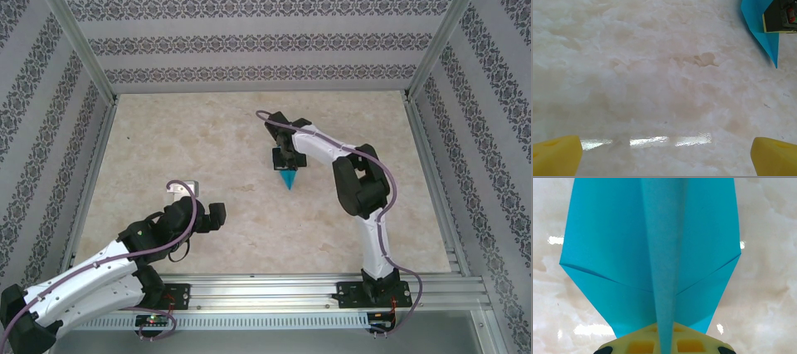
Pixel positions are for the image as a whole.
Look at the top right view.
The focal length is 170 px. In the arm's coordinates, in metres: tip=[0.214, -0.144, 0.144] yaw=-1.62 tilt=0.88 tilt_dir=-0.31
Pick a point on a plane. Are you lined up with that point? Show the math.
Plane: pixel (759, 6)
Where the gripper would land if lowered vertically: (633, 147)
Gap right in the picture ≈ 0.207 m
Gap up in the picture ≈ 0.248 m
Picture right, in the arm's axes = (cos(yaw), sin(yaw)) = (cos(-1.62), sin(-1.62)) = (-0.049, -0.999)
Picture up, in the arm's axes = (-sin(yaw), cos(yaw)) = (0.999, -0.049)
Move = gap right · picture right + gap up · picture up = 0.207 · (-0.049, -0.999) + 0.248 · (0.999, -0.049) = (0.238, -0.219) m
New position = tip + move = (0.214, -0.144) + (0.238, -0.219) = (0.452, -0.363) m
Length of the move = √(0.238² + (-0.219)²) = 0.323 m
Lined up (within 0.02 m)? 0.323 ≥ 0.02, so no
